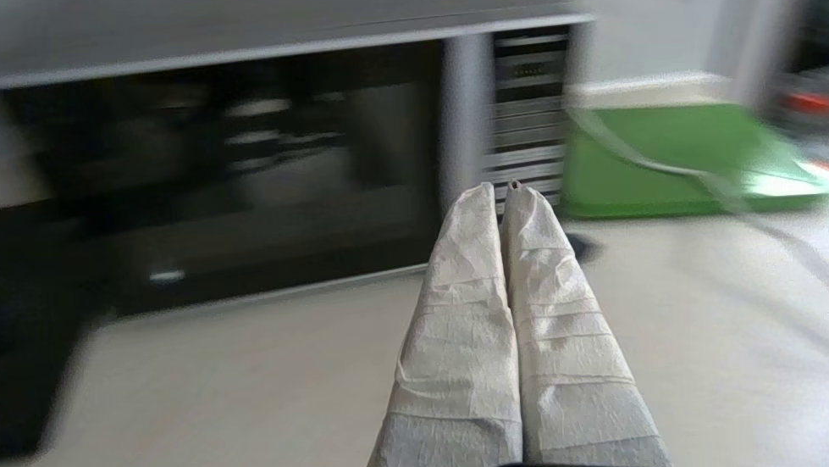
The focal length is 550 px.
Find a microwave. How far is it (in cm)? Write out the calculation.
Position in the image: (262, 105)
Edge pixels: (30, 155), (569, 70)
Size in the image = √((569 − 30)² + (155 − 70)²) = 546 px
Real size ≈ 45.9 cm
Depth = focal length × real size / size in the image = 550 × 45.9 / 546 = 46.2 cm
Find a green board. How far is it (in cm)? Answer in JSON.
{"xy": [706, 136], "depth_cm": 82.6}
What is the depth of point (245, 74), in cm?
43.6
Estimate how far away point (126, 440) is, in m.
0.47
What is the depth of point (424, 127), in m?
0.51
